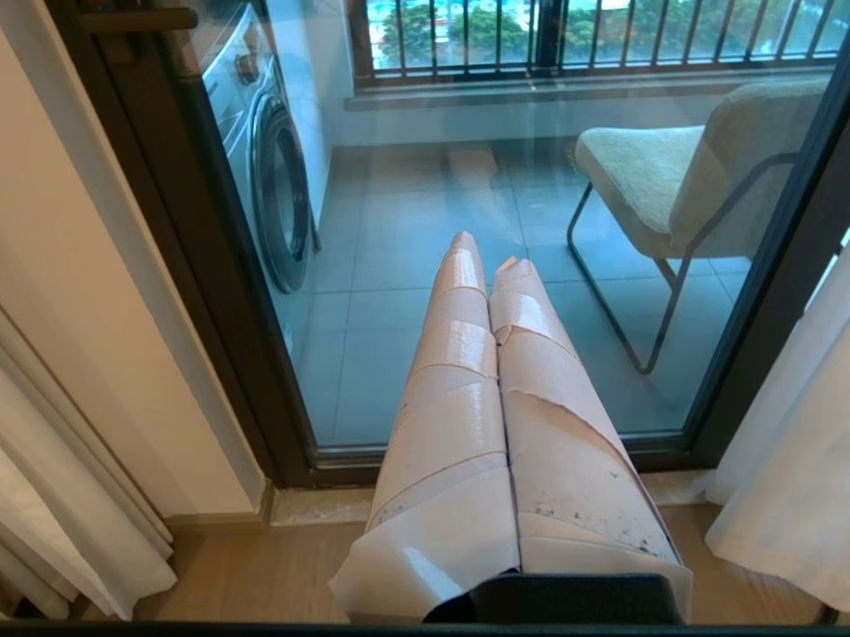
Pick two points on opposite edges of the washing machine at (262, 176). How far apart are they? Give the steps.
Real span ≈ 10.4 cm
Edges: (235, 183), (304, 166)
Span in the image = √((304 - 235)² + (183 - 166)²) = 71 px
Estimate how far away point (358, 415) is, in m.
1.264
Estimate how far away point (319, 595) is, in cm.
121.3
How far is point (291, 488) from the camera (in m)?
1.384
